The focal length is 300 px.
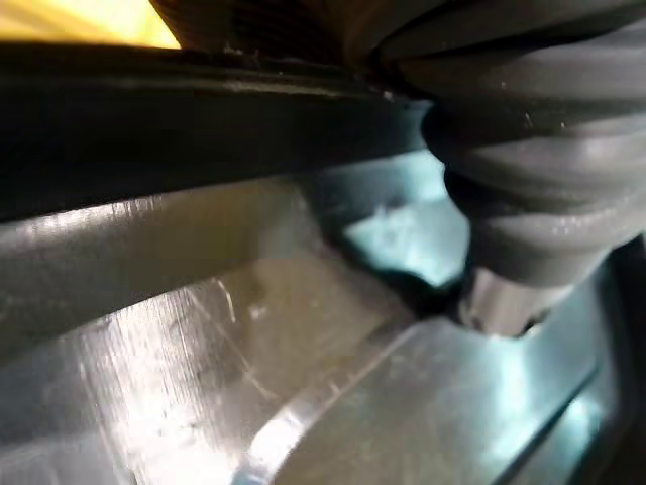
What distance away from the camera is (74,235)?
3.46 inches

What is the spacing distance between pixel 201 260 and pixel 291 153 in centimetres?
4.0

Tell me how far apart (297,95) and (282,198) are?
47mm

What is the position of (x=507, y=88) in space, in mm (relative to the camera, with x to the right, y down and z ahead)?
(35, -33, 61)

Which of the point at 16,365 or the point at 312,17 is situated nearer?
the point at 16,365

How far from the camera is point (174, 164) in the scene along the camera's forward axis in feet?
0.22

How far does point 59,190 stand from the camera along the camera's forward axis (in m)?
0.08

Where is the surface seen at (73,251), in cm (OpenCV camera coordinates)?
(-7.0, 0.0, 8.2)

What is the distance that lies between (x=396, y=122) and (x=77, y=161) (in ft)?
0.28

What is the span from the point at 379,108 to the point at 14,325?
3.96 inches

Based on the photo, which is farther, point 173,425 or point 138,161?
point 173,425

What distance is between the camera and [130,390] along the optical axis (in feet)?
0.26

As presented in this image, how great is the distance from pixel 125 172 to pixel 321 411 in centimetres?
9.2

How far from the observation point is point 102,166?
7.1cm

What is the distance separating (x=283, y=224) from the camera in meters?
0.11

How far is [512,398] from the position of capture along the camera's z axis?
150 mm

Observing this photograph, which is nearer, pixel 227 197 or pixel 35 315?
pixel 35 315

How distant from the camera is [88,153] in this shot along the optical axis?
61 mm

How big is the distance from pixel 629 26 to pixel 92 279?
0.14 m

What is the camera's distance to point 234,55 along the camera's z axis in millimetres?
57

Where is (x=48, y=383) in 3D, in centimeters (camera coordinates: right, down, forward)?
(-6.4, 3.0, 6.8)
